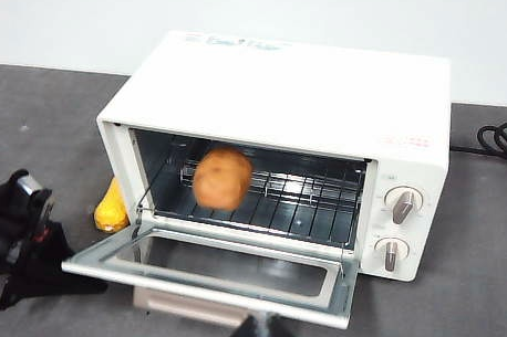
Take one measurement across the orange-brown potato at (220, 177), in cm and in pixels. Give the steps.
True size ≈ 6.4 cm
Opposite edges: (193, 171), (249, 185)
Size in the image = √((249 - 193)² + (185 - 171)²) = 58 px
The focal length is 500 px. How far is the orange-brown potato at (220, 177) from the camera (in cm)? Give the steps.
Distance from the camera = focal length × true size / size in the image = 500 × 6.4 / 58 = 55.2 cm
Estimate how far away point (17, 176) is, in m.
0.50
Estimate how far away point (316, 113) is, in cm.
51.8
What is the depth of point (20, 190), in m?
0.50
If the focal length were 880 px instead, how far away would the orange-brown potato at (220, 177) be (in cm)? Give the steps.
Distance from the camera = focal length × true size / size in the image = 880 × 6.4 / 58 = 97.1 cm
